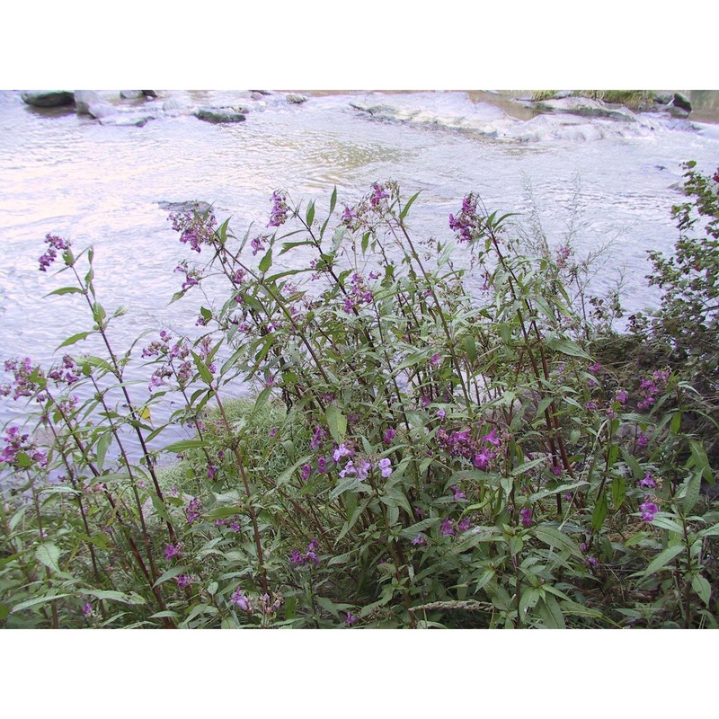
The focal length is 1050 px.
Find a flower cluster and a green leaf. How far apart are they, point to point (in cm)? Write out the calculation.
Flower cluster: at (466, 219), depth ≈ 215.2 cm
Green leaf: at (116, 596), depth ≈ 209.4 cm
Offset across the image ≈ 103.5 cm
Depth offset = 215.2 − 209.4 = 5.8 cm
Distance = √(offset across the image² + depth offset²) = √(103.5² + 5.8²) = 103.7 cm
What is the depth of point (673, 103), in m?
2.80
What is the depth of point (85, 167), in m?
2.92
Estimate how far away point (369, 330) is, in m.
2.20
